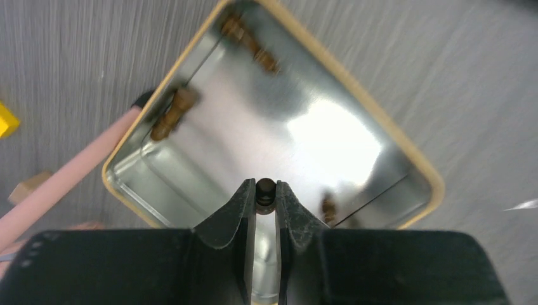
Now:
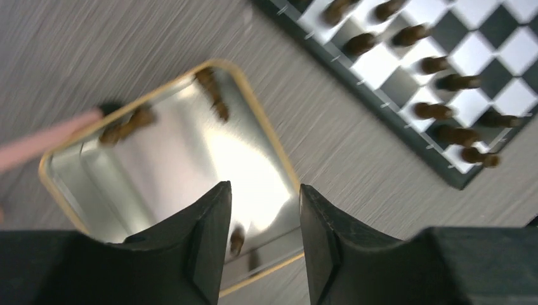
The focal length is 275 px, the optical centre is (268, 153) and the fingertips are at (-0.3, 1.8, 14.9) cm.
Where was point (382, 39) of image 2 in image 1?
out of view
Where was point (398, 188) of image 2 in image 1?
out of view
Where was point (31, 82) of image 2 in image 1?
[77, 96]
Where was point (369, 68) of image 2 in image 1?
out of view
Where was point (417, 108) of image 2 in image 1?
out of view
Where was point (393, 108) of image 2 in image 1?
out of view
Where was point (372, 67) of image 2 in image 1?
out of view
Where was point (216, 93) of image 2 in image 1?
[252, 41]
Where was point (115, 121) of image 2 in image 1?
[156, 111]
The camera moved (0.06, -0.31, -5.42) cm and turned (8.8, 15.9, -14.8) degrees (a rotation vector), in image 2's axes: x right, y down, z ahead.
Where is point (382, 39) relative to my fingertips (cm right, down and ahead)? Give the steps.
In image 1: out of view, so can't triangulate
Estimated depth ≈ 24.5 cm
Right of the camera = (x − centre x) × depth ÷ focal length = (382 − 268) × 24.5 ÷ 275 = 10.2 cm
Down from the camera = (y − centre y) × depth ÷ focal length = (39 − 153) × 24.5 ÷ 275 = -10.2 cm
From the fingertips = (right, down, depth) − fingertips = (10.2, -10.2, 24.5) − (-0.3, 1.8, 14.9) = (10.5, -12.0, 9.6) cm
Is that point where the fingertips would close? no
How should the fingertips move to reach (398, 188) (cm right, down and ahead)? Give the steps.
In image 1: out of view, so can't triangulate
Estimated depth ≈ 29.3 cm
Right of the camera = (x − centre x) × depth ÷ focal length = (398 − 268) × 29.3 ÷ 275 = 13.9 cm
Down from the camera = (y − centre y) × depth ÷ focal length = (188 − 153) × 29.3 ÷ 275 = 3.7 cm
From the fingertips = (right, down, depth) − fingertips = (13.9, 3.7, 29.3) − (-0.3, 1.8, 14.9) = (14.2, 1.9, 14.4) cm
Is that point where the fingertips would close? no
